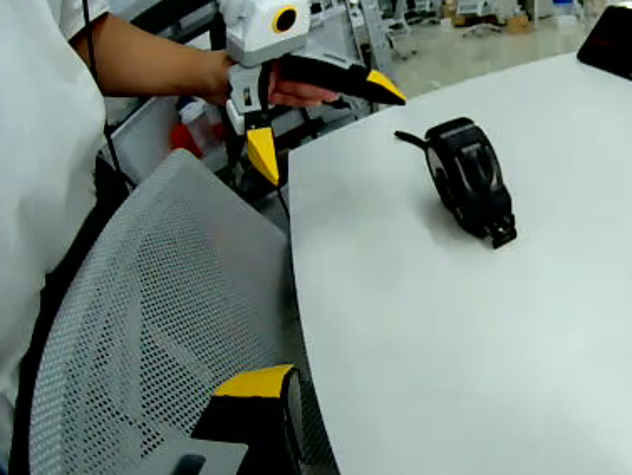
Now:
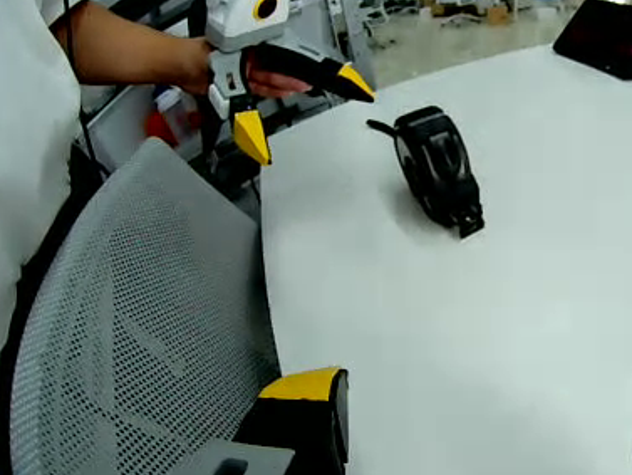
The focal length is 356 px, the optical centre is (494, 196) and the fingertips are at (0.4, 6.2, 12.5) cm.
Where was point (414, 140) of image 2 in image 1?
[446, 151]
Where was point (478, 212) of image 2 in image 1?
[510, 223]
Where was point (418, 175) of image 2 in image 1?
[450, 186]
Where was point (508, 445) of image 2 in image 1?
[541, 451]
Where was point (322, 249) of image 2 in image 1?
[353, 259]
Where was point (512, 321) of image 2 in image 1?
[546, 328]
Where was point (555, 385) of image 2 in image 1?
[589, 390]
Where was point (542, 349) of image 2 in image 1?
[576, 356]
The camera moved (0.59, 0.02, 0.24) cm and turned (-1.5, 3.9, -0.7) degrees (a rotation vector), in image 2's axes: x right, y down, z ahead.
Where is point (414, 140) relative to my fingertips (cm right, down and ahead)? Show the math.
Match in image 1: (446, 151)
Lens distortion: small
With the camera's turn undone = (446, 151) rotated by (1.5, -3.9, 0.7) degrees = (421, 140)
Disparity in x = 421 - 414 = 7 px, too small to triangulate
Estimated depth ≈ 27.3 cm
Right of the camera ≈ -6.3 cm
Down from the camera ≈ -4.4 cm
Offset = (right, down, depth) - fingertips = (-6.3, -4.4, 27.3) - (0.4, 6.2, 12.5) = (-6.7, -10.6, 14.8) cm
Between the fingers? no
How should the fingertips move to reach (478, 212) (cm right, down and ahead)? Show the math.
Match in image 1: (510, 223)
Lens distortion: small
With the camera's turn undone = (510, 223) rotated by (1.5, -3.9, 0.7) degrees = (485, 214)
Disparity in x = 485 - 478 = 7 px, too small to triangulate
Estimated depth ≈ 28.5 cm
Right of the camera = (x - centre x) · depth / focal length = (478 - 494) · 28.5 / 356 = -1.3 cm
Down from the camera = (y - centre y) · depth / focal length = (212 - 196) · 28.5 / 356 = 1.3 cm
Offset = (right, down, depth) - fingertips = (-1.3, 1.3, 28.5) - (0.4, 6.2, 12.5) = (-1.7, -4.9, 16.0) cm
Between the fingers? no
